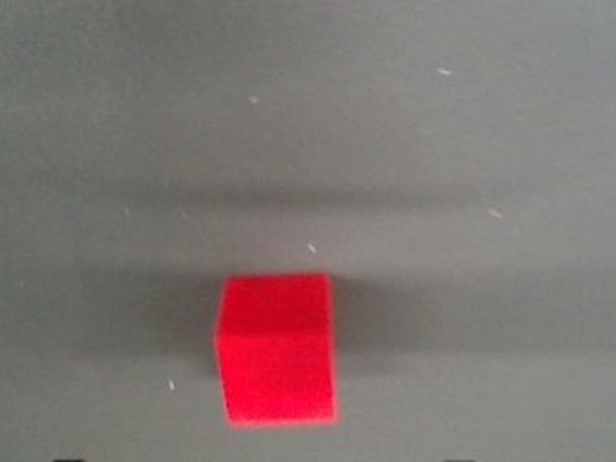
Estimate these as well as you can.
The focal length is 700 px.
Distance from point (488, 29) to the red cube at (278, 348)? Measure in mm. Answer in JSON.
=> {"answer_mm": 110}
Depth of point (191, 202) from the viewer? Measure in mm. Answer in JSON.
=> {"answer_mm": 224}
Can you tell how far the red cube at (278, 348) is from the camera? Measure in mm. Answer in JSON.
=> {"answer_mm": 208}
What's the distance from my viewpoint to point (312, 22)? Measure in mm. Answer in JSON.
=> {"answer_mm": 199}
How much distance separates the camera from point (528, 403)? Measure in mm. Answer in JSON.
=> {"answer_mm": 264}
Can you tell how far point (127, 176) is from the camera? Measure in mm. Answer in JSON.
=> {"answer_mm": 220}
